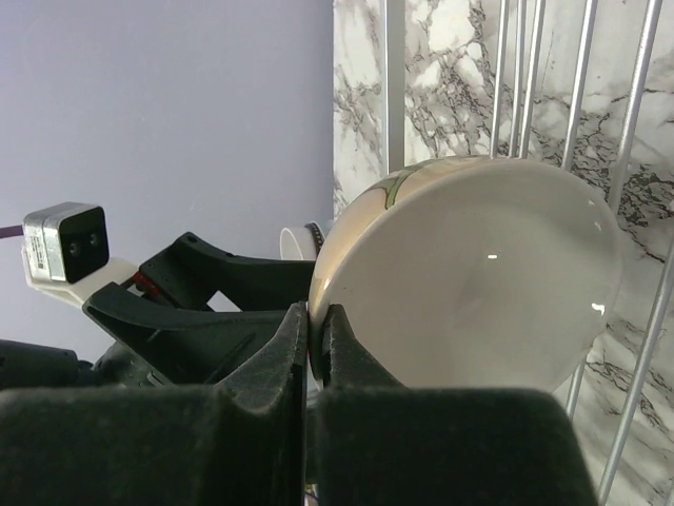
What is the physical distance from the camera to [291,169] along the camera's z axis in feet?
2.103

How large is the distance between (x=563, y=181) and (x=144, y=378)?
0.264m

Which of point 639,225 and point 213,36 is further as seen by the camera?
point 213,36

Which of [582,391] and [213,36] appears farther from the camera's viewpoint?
[213,36]

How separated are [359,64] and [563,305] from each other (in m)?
0.384

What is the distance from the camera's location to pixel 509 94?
0.822 feet

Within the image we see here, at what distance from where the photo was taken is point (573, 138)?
8.35 inches

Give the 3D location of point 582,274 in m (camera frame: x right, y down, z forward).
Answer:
(0.093, 0.007, 0.156)

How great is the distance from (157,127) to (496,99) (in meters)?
0.461

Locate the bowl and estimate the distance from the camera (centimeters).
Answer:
[473,274], 17.3 centimeters

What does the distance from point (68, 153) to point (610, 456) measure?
2.114 ft

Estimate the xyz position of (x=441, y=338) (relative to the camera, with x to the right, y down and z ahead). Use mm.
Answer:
(44, 36, 179)

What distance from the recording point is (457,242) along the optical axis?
164 millimetres

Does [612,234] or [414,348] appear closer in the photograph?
[612,234]

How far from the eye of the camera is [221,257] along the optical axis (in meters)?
0.305

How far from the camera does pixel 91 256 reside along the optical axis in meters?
0.259

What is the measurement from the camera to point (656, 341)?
0.618 ft

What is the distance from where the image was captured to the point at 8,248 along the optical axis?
552 mm
